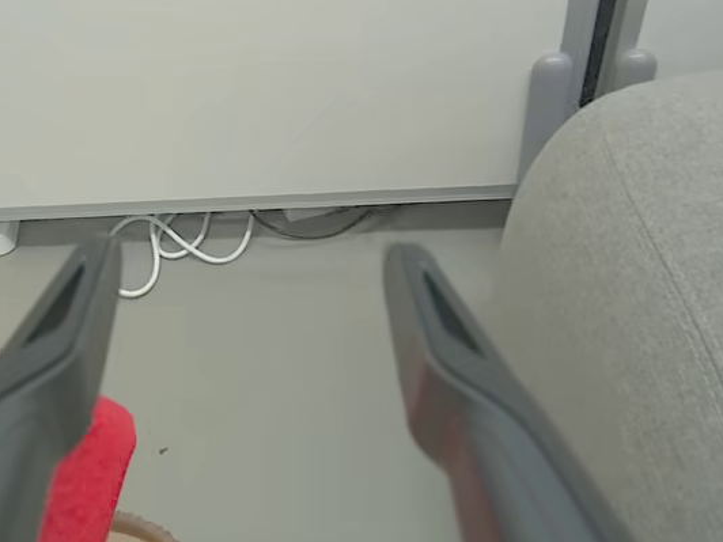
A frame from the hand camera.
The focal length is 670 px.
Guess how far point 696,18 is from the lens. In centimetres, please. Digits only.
68.0
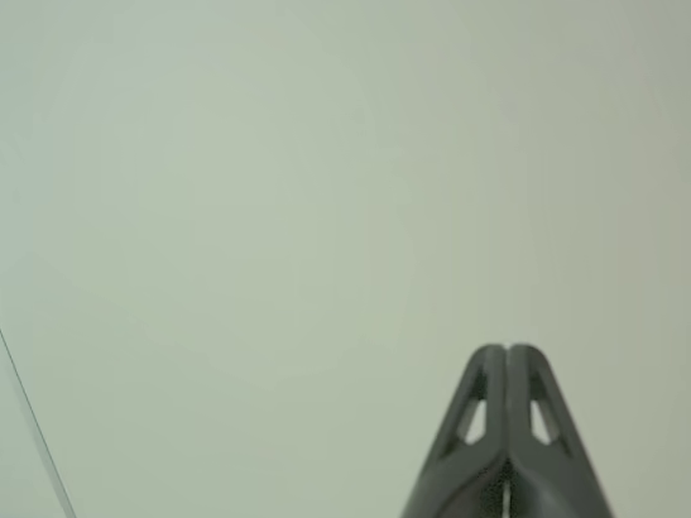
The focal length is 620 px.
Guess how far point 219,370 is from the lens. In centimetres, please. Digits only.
90.4
